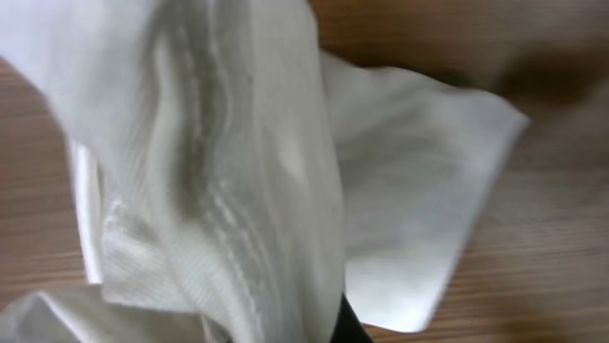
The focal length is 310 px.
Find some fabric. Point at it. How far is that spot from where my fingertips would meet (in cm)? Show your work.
Where the fingertips would meet: pixel (301, 282), depth ≈ 9.5 cm
Fabric: pixel (127, 71), depth ≈ 17.6 cm
Ahead = object depth − fingertip depth = 17.6 − 9.5 = 8.1 cm
Right of the fingertips ≈ -10.1 cm
Down from the fingertips ≈ -9.2 cm
Total distance = √(ahead² + right² + down²) = √(8.1² + (-10.1)² + (-9.2)²) = 15.9 cm
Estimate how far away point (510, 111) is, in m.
0.20
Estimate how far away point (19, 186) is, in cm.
20.0
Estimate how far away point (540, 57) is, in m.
0.19
